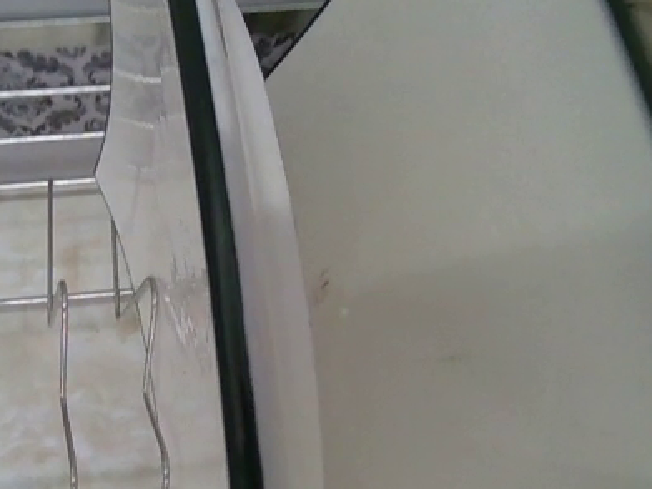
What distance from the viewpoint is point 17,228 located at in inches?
13.02

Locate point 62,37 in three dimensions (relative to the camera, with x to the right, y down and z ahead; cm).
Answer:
(-10.4, -8.2, 25.9)

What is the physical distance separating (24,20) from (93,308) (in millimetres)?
137

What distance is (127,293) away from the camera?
0.323 meters

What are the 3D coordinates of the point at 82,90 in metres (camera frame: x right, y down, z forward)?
(-0.107, -0.067, 0.285)

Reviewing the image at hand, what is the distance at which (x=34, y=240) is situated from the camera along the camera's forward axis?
0.329 m

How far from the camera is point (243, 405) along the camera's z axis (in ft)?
0.208

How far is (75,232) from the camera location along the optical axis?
0.334 metres

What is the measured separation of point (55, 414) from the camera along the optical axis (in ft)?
0.975

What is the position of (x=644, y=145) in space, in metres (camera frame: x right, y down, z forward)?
(0.060, -0.018, 0.130)

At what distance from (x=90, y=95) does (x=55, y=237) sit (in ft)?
0.267

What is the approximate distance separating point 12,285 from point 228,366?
0.295 m

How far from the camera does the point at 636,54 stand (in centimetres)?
13.2

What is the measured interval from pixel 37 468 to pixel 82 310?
0.259ft

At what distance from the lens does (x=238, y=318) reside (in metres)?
0.066

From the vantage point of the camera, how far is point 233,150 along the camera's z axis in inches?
2.88

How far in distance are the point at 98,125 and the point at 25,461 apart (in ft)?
0.532
